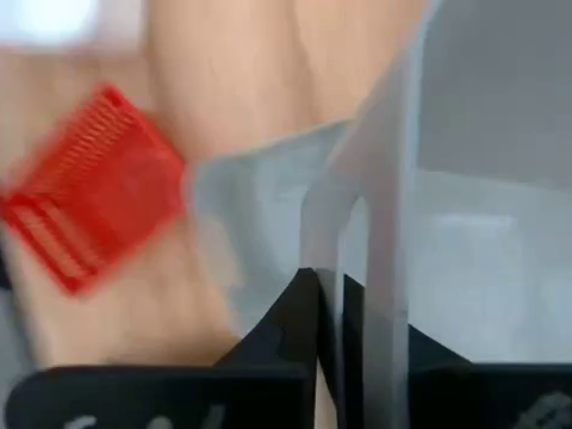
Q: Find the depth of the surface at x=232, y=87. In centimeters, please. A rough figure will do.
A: 34 cm.
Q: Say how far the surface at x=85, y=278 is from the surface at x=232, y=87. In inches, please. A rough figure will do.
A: 8 in.
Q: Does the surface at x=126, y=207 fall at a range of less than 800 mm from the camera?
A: Yes.
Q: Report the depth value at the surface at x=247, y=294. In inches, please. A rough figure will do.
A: 12 in.
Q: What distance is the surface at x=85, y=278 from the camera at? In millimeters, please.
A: 344 mm.
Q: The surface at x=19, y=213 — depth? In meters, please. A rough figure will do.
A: 0.33 m.
